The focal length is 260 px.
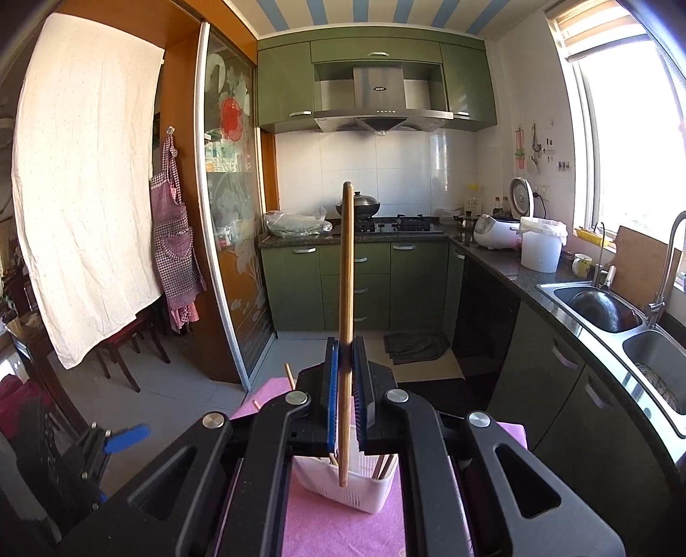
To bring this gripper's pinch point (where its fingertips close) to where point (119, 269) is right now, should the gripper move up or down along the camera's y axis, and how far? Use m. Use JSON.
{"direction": "up", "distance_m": 0.096}

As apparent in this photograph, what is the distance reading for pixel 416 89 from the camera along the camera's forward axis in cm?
170.8

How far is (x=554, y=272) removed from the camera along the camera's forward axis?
0.895 metres

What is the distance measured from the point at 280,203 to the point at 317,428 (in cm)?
225.5

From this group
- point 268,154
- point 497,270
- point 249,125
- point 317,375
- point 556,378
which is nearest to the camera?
point 317,375

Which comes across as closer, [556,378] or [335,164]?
[556,378]

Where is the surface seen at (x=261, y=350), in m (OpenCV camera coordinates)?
(-0.556, 0.478, 1.762)

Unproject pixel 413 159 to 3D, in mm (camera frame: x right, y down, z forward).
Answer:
(598, -1020, 1960)

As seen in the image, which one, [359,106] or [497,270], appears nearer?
[497,270]

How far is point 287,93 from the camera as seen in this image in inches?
58.13

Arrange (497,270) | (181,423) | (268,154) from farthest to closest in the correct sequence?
(268,154) > (181,423) > (497,270)

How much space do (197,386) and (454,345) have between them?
1745 mm

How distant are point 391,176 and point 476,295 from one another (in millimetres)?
1258

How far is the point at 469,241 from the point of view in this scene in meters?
1.451

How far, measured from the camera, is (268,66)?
1.385m

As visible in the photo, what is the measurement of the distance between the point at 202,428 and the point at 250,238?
171.4 cm

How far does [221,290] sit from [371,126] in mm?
1492

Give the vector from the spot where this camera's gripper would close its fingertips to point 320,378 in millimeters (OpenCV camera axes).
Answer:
(-9, -1, -36)

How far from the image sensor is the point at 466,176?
1960 millimetres

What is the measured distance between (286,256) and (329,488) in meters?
1.578

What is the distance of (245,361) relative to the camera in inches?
58.92

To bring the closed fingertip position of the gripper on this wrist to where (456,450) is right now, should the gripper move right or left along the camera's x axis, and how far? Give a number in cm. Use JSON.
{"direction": "right", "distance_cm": 3.4}

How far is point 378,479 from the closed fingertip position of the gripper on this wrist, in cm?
19.7

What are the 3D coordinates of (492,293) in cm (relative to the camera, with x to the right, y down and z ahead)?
(68.3, 4.9, 104.6)

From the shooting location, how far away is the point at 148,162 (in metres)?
0.974

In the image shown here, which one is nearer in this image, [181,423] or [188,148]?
[188,148]

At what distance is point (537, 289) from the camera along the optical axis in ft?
2.520
